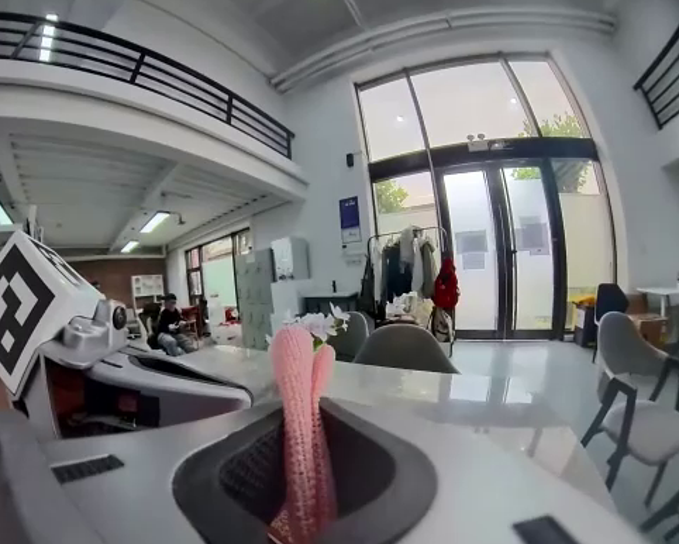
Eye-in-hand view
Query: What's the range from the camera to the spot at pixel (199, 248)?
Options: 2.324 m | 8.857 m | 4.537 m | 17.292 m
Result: 4.537 m
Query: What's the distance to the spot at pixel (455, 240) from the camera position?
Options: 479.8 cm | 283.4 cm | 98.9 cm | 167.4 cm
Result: 283.4 cm
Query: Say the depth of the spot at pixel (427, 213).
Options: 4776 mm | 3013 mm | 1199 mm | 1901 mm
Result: 3013 mm
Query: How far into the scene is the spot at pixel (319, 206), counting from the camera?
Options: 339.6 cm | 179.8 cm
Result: 339.6 cm
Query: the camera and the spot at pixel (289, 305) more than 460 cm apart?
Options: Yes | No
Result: No
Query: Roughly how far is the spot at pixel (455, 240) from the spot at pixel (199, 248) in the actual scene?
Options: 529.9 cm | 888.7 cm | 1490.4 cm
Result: 529.9 cm
